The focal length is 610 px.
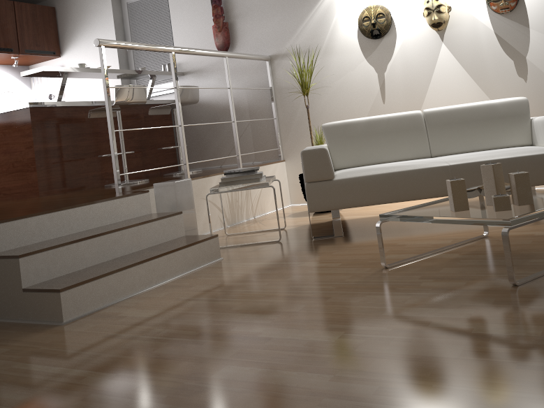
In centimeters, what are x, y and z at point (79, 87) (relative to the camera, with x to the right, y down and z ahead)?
(-236, -141, 731)

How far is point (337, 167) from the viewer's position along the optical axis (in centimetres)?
441

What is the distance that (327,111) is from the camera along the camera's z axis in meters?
5.73

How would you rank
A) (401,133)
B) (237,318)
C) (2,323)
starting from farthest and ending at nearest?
1. (401,133)
2. (2,323)
3. (237,318)

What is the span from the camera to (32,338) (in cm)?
257

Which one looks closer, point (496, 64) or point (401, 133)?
point (401, 133)

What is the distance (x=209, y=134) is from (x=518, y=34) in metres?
3.16

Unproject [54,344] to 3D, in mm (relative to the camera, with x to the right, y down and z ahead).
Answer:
(-843, 534, 2450)

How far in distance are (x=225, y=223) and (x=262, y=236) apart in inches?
30.4

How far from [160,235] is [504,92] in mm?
3044

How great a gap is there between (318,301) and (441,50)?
10.9 ft

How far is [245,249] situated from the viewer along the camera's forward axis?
399 centimetres

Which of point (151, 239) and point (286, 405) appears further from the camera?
point (151, 239)

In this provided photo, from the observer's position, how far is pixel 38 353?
2.35m

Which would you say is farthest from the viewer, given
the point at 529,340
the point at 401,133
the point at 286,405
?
the point at 401,133

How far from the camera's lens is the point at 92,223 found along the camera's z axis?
3.53m

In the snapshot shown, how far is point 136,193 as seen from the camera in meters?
3.86

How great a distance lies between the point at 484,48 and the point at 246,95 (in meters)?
2.34

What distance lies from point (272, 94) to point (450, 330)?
4.23 m

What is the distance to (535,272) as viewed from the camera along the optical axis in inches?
101

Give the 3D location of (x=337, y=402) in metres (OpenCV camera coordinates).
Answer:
(0.16, 0.49, 1.63)

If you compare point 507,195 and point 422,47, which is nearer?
point 507,195

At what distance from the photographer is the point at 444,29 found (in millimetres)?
5083
